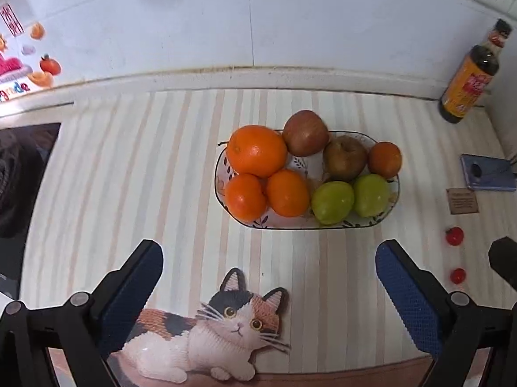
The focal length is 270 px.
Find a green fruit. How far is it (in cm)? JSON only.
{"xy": [333, 201], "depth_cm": 33.7}
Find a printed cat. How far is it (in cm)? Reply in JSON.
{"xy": [166, 346], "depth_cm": 29.5}
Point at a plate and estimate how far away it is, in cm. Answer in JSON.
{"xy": [311, 167], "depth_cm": 41.6}
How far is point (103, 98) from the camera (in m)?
0.505
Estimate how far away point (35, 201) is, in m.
0.391
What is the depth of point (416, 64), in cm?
43.4
